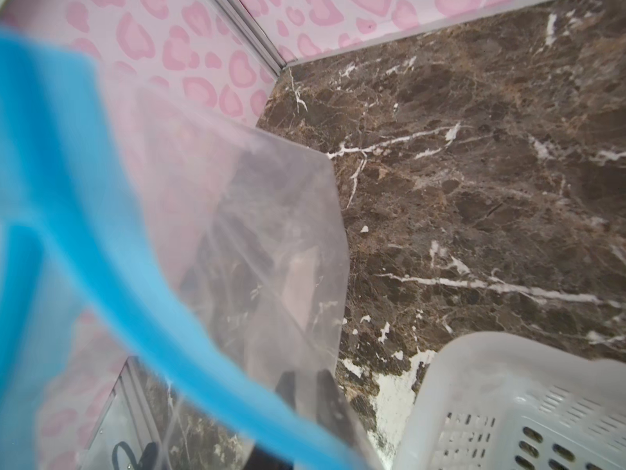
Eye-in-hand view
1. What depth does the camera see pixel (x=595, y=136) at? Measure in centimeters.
About 23.4 cm.
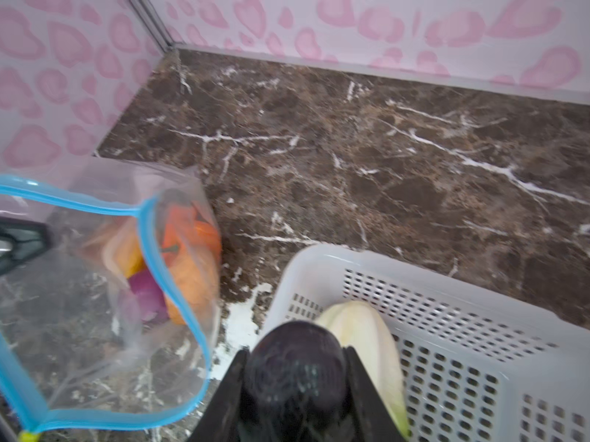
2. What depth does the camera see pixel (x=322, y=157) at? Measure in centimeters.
About 39.8 cm.
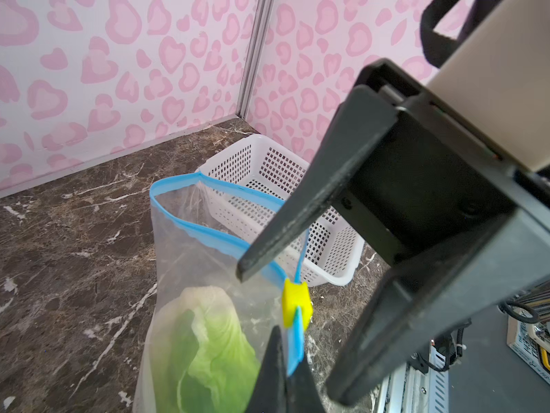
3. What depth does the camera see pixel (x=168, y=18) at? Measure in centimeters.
About 50.7 cm.
